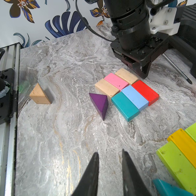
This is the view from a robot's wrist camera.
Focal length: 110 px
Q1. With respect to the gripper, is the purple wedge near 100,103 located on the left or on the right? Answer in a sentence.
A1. With respect to the fingers, the purple wedge near 100,103 is located on the left.

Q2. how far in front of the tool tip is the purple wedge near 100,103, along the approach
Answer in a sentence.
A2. Along the tool axis, the purple wedge near 100,103 sits beyond the tool tip by 0.13 m.

